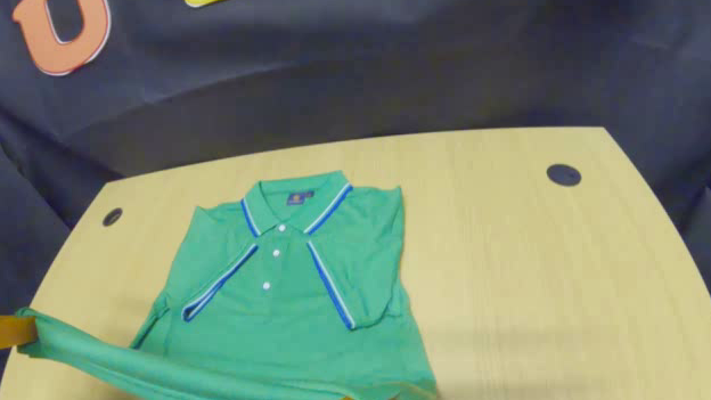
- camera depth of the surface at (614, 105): 20.4 inches.
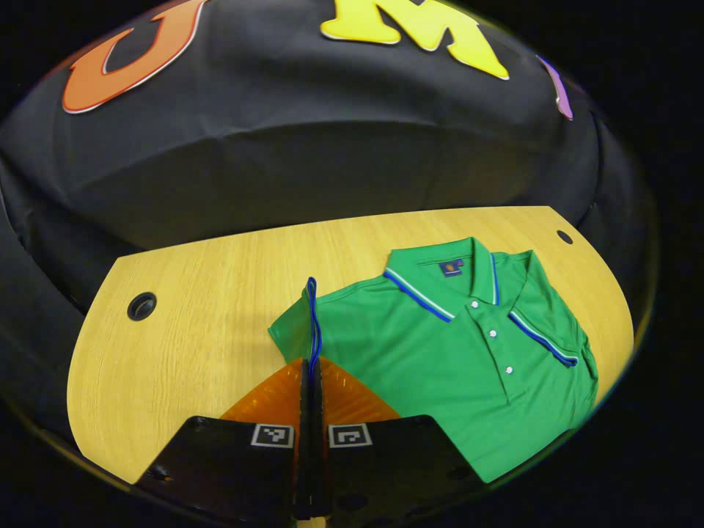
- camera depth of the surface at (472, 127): 11.2 inches.
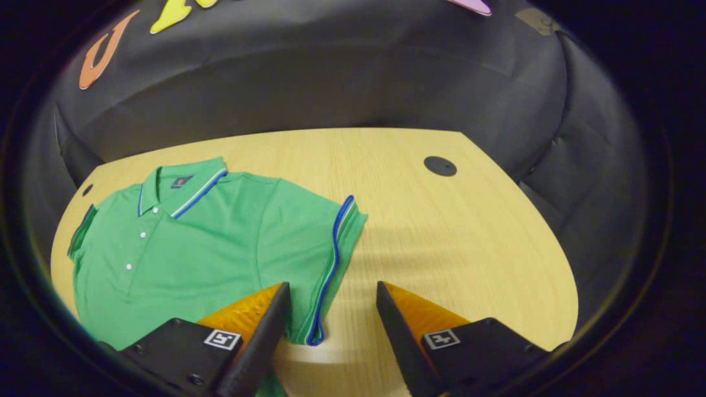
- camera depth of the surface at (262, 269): 6.2 inches.
